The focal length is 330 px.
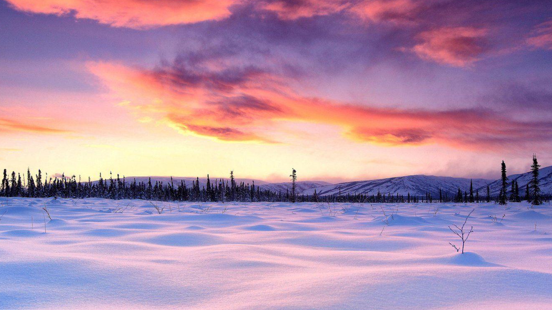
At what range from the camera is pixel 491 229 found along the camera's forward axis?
846cm

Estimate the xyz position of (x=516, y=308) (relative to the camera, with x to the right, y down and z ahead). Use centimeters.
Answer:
(159, 101, 200)

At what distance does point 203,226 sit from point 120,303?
596 centimetres

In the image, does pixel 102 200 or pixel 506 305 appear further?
pixel 102 200

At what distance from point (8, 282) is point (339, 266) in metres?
3.16

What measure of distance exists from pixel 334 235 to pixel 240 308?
4570mm

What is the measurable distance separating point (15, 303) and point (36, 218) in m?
8.37

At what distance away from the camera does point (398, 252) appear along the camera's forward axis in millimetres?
5032

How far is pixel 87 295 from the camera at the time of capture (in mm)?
2719

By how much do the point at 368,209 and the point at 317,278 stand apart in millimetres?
15975

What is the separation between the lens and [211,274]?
134 inches

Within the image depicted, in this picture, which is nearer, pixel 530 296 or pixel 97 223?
pixel 530 296

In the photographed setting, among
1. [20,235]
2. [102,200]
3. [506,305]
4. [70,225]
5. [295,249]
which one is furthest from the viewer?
[102,200]

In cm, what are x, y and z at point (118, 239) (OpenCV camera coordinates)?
(-263, 145, 572)

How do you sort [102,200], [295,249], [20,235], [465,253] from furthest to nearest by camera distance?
[102,200] > [20,235] > [295,249] > [465,253]

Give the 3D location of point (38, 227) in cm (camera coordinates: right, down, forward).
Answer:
(-503, 158, 738)

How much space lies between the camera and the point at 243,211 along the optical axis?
16.0 meters

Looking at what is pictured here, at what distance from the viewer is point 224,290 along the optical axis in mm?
2892

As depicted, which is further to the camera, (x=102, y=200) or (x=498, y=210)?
(x=102, y=200)

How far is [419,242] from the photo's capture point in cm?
586

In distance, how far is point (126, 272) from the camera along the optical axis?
11.1 feet

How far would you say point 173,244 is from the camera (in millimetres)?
5510

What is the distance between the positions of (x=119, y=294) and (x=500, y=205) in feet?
88.4
